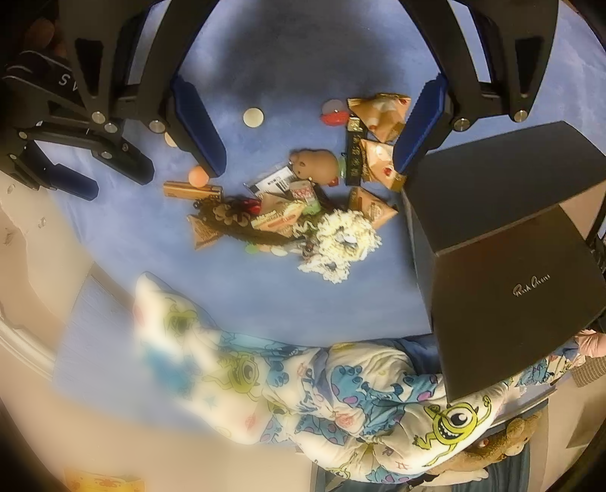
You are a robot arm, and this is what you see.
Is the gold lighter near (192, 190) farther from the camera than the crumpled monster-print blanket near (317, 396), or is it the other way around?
the crumpled monster-print blanket
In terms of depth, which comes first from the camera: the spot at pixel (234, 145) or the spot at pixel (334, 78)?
the spot at pixel (334, 78)
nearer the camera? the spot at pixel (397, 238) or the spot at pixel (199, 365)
the spot at pixel (397, 238)
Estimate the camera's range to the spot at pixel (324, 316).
497 millimetres
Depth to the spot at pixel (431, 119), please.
68 millimetres
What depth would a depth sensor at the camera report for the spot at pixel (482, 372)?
181 millimetres
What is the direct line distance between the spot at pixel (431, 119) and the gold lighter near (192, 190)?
258 millimetres
